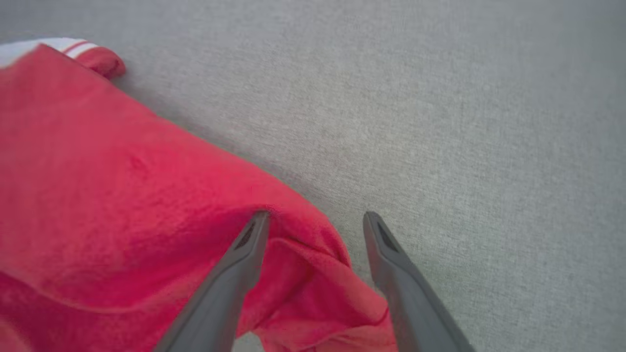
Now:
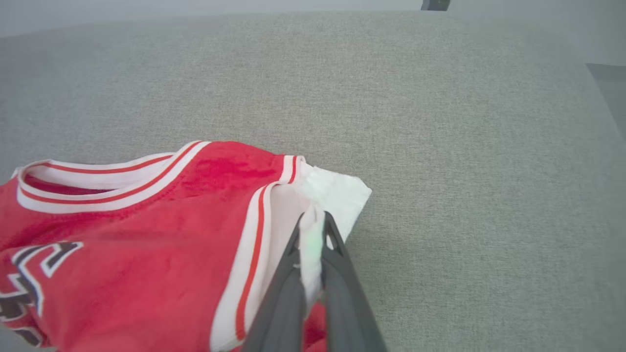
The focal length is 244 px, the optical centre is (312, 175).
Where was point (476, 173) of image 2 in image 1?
[582, 176]
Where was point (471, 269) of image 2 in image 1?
[557, 287]
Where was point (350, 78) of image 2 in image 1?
[444, 34]
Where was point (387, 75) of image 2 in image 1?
[488, 39]
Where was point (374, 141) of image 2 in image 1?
[463, 110]
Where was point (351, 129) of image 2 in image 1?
[437, 91]
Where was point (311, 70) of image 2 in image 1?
[398, 16]
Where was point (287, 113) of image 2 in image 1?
[363, 57]
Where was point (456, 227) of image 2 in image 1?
[548, 233]
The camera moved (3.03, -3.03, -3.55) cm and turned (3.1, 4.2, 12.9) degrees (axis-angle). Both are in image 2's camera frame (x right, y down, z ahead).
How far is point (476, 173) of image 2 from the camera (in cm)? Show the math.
Match in image 1: (582, 176)
Lens distortion: too large to triangulate
Depth ≈ 21.7 cm
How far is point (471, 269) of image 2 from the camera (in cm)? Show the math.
Match in image 1: (557, 287)
Lens distortion: too large to triangulate
Depth ≈ 18.8 cm
